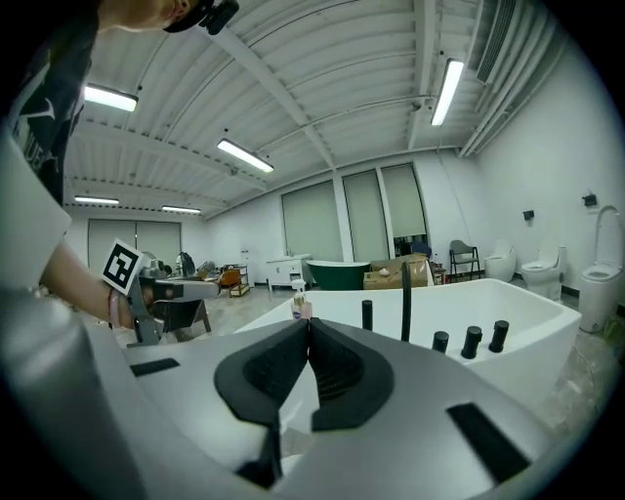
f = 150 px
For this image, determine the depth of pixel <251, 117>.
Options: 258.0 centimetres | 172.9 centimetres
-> 172.9 centimetres
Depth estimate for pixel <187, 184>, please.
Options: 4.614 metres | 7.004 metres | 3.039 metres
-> 3.039 metres
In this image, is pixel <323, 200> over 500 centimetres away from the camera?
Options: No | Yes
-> No
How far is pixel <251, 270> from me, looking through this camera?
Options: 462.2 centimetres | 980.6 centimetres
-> 462.2 centimetres
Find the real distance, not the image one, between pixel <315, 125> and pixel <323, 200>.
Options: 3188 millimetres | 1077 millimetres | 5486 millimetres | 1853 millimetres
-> 1853 millimetres
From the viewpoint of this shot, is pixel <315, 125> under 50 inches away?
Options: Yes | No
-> No
